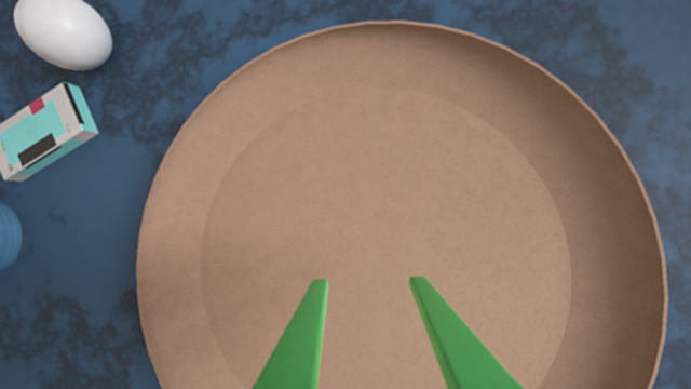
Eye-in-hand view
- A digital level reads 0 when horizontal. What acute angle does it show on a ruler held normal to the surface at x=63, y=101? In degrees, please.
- About 89 deg
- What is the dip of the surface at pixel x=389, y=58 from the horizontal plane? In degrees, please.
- About 23 deg
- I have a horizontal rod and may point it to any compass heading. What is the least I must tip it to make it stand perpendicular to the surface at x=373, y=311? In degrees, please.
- About 90 deg
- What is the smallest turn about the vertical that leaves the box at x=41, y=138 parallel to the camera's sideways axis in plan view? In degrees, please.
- About 27 deg
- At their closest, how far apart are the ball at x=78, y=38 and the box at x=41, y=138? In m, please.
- About 0.011 m
